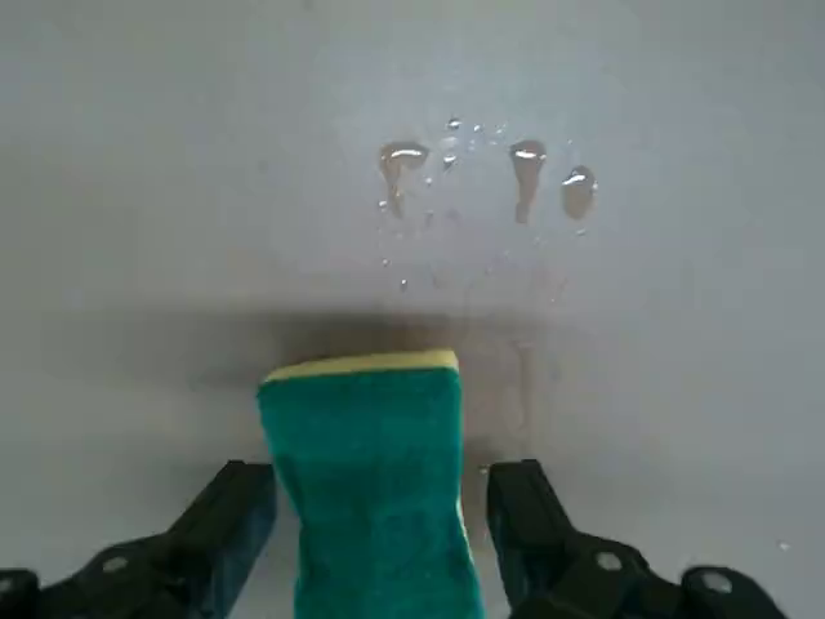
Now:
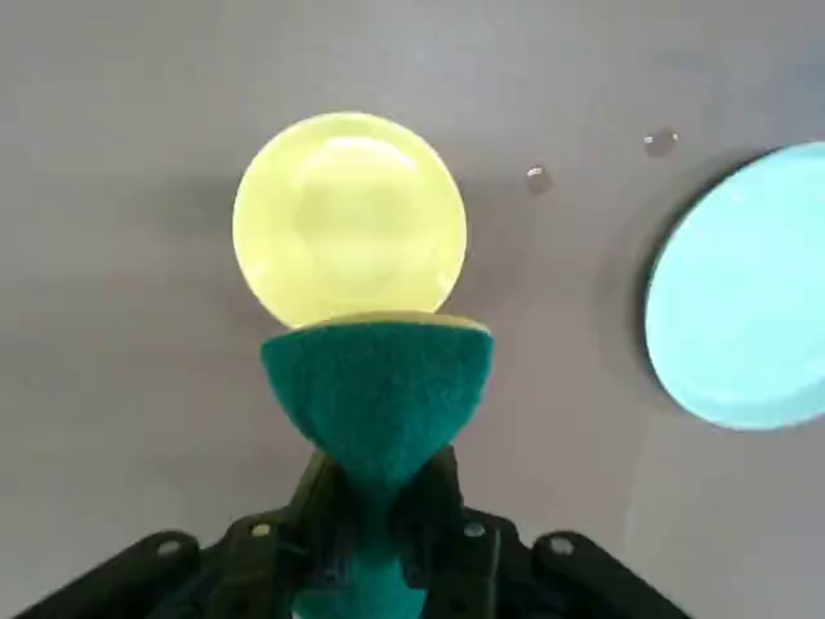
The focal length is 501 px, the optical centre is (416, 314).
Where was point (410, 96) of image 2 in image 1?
out of view
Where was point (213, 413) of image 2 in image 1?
[183, 150]
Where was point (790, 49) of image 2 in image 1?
out of view
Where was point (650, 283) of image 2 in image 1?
out of view
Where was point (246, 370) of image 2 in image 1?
[258, 64]
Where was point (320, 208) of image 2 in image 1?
out of view
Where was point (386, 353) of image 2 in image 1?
moved
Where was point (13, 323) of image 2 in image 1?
out of view
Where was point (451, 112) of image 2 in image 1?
out of view
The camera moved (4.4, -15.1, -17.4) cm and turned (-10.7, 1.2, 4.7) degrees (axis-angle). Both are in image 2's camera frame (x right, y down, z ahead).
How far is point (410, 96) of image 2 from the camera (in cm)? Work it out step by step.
Same point in image 1: out of view, so can't triangulate
Estimated depth ≈ 27.6 cm
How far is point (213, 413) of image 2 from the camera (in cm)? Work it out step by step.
Same point in image 1: (183, 150)
Lens distortion: small
Without the rotation = (183, 150) rotated by (10.7, -1.2, -4.7) degrees = (133, 59)
Disparity in y = 59 − 413 = -354 px
Pixels from centre = 59 − 314 = -255 px
Depth = (focal length × move down − pixels from centre × move ahead) / disparity = (501 × (-15.1) − (-255) × (-17.4)) / (-354) = (-7565.1 − 4437) / (-354) = -12002.1 / (-354) = 33.9 cm
